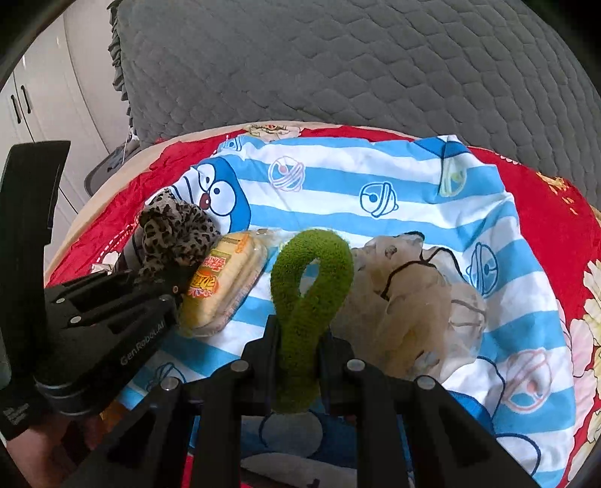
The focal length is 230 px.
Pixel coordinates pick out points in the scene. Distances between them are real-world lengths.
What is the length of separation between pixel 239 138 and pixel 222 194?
75 millimetres

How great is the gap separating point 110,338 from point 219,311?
0.262 ft

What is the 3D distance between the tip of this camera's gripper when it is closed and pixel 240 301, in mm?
52

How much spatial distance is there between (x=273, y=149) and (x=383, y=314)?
18.2 cm

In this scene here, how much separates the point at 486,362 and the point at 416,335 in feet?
0.230

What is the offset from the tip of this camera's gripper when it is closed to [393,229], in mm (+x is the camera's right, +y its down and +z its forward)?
(75, -63, 47)

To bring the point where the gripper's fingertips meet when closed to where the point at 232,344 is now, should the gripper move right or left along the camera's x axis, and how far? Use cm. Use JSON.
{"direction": "left", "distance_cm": 4.6}

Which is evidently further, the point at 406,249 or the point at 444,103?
the point at 444,103

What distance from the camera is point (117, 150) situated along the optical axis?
64.6cm

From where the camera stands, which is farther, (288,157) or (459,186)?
(288,157)

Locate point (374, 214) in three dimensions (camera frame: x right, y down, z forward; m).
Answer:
(0.064, -0.041, 0.188)

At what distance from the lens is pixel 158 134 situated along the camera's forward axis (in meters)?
0.478

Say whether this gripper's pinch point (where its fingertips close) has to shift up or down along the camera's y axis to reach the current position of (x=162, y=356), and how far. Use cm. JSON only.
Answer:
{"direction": "down", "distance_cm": 3.4}

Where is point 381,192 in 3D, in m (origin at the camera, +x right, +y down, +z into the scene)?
(0.072, -0.062, 0.188)

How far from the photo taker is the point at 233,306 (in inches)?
6.04

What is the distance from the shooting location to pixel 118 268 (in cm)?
15.0

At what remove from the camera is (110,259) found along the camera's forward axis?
200 mm

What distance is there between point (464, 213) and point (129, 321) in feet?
0.757

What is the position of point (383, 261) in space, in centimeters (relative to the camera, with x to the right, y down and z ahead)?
(4.4, -0.1, 11.7)

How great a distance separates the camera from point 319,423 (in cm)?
10.3

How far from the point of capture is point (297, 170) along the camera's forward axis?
0.199 meters

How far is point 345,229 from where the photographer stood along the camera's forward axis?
0.603 feet

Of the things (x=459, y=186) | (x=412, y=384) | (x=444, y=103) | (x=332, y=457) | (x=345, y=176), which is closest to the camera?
(x=412, y=384)

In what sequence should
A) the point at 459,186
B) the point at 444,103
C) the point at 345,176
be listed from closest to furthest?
1. the point at 459,186
2. the point at 345,176
3. the point at 444,103

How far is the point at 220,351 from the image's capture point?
14.1 cm

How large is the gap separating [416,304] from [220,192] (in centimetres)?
19.9

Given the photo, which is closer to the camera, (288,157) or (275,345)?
(275,345)
